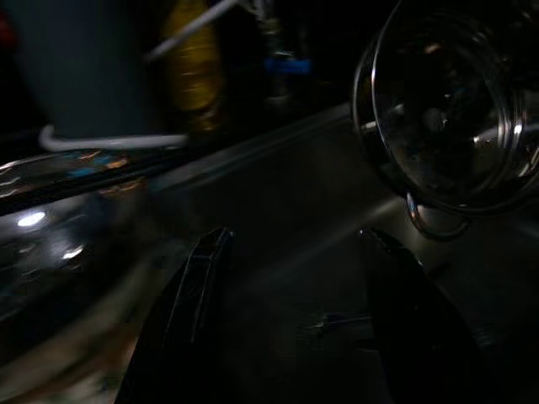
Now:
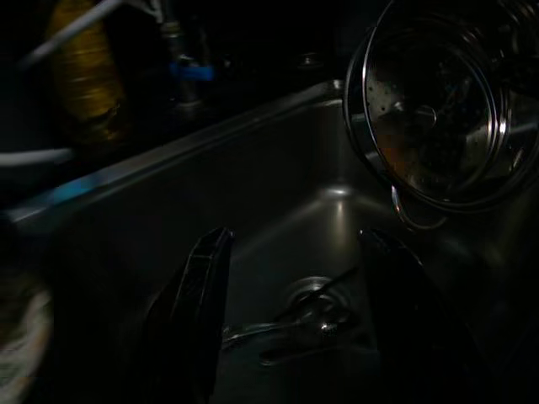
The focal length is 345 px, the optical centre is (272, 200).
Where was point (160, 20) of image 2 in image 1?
[260, 18]
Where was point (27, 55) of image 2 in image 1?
[153, 48]
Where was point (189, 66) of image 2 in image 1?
[286, 61]
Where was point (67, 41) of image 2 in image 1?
[187, 38]
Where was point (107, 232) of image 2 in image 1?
[215, 216]
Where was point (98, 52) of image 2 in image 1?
[205, 49]
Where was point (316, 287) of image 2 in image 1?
hidden
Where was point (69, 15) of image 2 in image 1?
[186, 14]
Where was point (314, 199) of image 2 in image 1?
[389, 193]
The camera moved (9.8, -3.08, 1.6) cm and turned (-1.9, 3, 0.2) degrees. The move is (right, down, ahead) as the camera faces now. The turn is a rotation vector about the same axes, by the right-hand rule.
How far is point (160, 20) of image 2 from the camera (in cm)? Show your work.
Same point in image 1: (260, 18)
Lens distortion: small
With the camera's turn undone = (260, 18) rotated by (1.9, -3, -0.2) degrees = (241, 3)
Disparity in x = 241 − 160 = 81 px
Pixels from centre = 241 − 272 = -31 px
Depth = (focal length × move right − pixels from centre × move ahead) ÷ disparity = (345 × 9.8 − (-31) × 1.6) ÷ 81 = (3381 − (-49.6)) ÷ 81 = 3430.6 ÷ 81 = 42.4 cm
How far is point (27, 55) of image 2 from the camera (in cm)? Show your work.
Same point in image 1: (153, 48)
Lens distortion: small
With the camera's turn undone = (153, 48) rotated by (1.9, -3, -0.2) degrees = (130, 31)
Disparity in x = 130 − 27 = 103 px
Pixels from centre = 130 − 272 = -142 px
Depth = (focal length × move right − pixels from centre × move ahead) ÷ disparity = (345 × 9.8 − (-142) × 1.6) ÷ 103 = (3381 − (-227.2)) ÷ 103 = 3608.2 ÷ 103 = 35.0 cm
